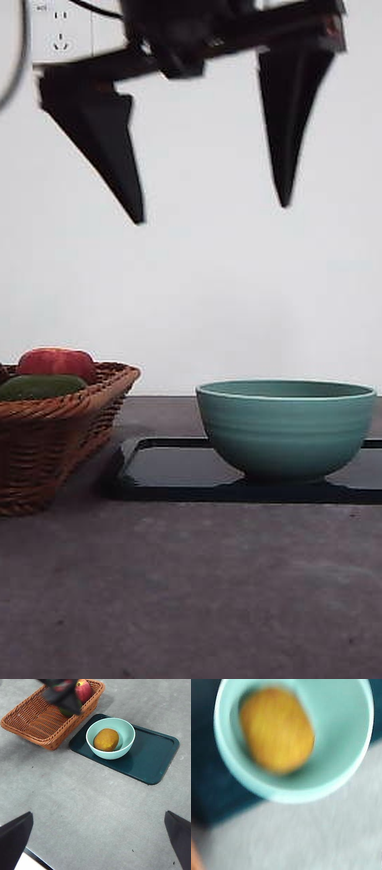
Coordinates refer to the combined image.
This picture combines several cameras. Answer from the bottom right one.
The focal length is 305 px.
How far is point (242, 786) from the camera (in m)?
0.288
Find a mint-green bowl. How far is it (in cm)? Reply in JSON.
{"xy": [341, 690], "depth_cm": 25.6}
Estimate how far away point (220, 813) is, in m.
0.286
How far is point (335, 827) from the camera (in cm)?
29.6
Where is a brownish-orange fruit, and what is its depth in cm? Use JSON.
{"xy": [277, 729], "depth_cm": 24.2}
